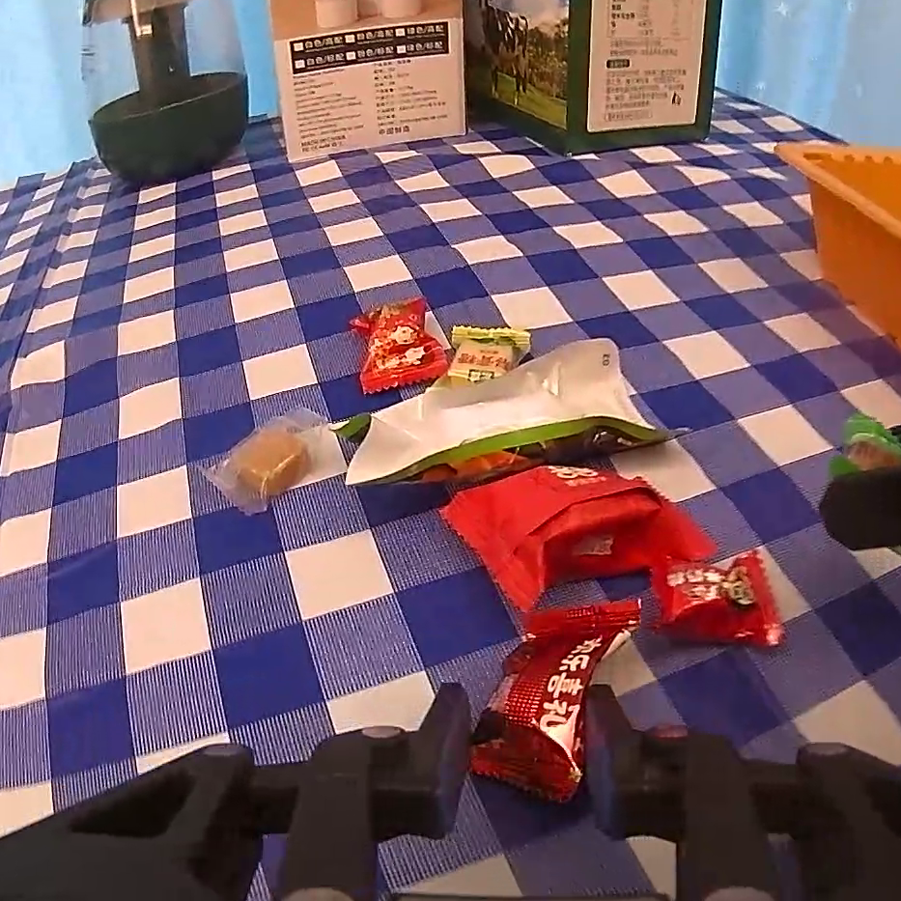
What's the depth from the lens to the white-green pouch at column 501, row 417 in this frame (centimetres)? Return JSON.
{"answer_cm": 22.8}
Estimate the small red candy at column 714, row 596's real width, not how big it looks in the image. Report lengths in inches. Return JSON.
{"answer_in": 0.9}
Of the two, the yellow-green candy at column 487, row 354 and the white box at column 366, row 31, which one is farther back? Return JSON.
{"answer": "white box"}
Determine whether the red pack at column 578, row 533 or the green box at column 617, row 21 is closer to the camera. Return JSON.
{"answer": "red pack"}
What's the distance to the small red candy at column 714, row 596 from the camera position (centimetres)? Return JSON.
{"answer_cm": 18.6}
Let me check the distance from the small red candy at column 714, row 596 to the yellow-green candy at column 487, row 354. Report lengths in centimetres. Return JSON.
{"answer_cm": 13.2}
